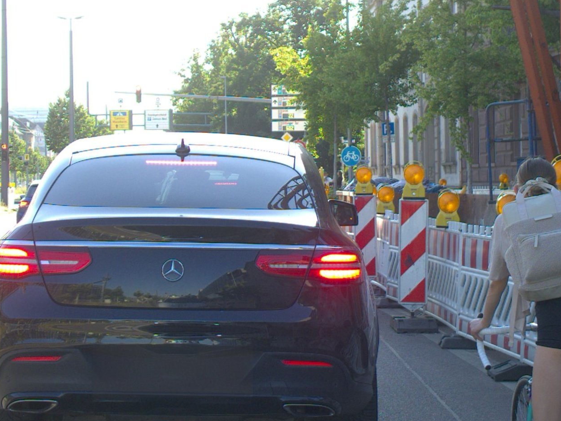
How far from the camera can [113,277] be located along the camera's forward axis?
7025mm

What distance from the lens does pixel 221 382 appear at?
7047 mm

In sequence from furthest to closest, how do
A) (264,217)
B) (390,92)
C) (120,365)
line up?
(390,92), (264,217), (120,365)

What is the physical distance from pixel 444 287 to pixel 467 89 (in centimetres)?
1554

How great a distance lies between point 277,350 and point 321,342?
20 cm

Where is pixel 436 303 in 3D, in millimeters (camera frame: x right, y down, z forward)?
(1550, 913, 15427)

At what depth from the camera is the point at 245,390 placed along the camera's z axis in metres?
6.98

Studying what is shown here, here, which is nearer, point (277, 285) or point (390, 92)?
point (277, 285)

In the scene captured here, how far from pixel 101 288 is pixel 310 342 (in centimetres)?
98

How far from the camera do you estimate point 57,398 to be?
23.1 feet

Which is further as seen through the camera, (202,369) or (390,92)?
(390,92)

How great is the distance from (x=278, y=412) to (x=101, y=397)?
80cm

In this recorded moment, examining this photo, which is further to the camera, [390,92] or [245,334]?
[390,92]

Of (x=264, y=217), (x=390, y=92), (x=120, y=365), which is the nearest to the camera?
(x=120, y=365)

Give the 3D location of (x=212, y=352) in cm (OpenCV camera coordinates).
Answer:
(-30, 62, 683)

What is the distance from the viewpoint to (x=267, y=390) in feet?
23.0

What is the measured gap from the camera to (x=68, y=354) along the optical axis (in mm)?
6971

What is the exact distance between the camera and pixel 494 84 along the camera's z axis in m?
30.6

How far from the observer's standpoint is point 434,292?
1542cm

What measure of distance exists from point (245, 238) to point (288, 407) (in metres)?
0.78

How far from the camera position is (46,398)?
704 centimetres

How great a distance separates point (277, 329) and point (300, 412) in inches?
15.2

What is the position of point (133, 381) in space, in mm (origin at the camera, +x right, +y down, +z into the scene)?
(-669, 772, 7026)
